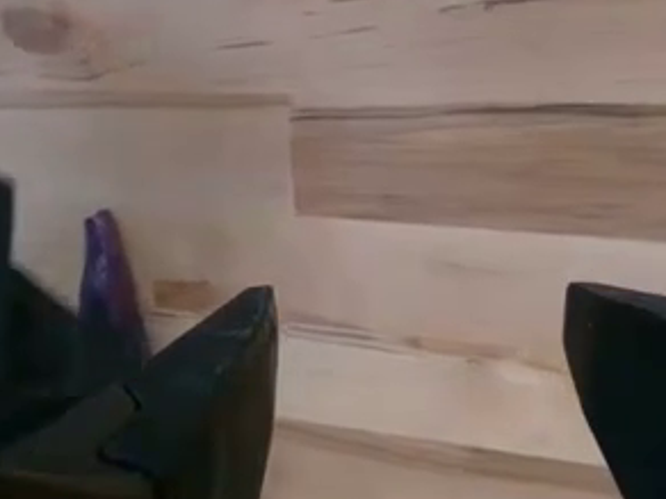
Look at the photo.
* **the spot at (x=267, y=53)-to-spot at (x=165, y=244) depth gap (mm):** 43
* **closer to viewer the spot at (x=327, y=283) vs the spot at (x=621, y=78):** spot at (x=621, y=78)
* **direct distance the spot at (x=267, y=53)–the spot at (x=621, y=78) (mm):** 115
* **relative depth the spot at (x=502, y=242) wrt the spot at (x=147, y=379) (mm):** 172
* **range to the spot at (x=325, y=121) (mm):** 252
